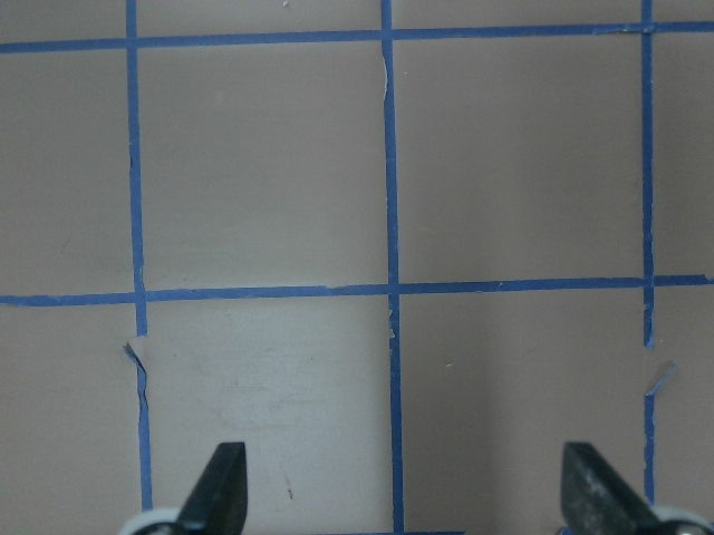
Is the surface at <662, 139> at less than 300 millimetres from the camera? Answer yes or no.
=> no
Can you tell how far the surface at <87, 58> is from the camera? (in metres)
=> approx. 0.484 metres
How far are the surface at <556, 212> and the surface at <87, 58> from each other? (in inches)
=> approx. 18.2 inches
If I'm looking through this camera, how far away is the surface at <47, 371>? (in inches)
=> approx. 19.4 inches
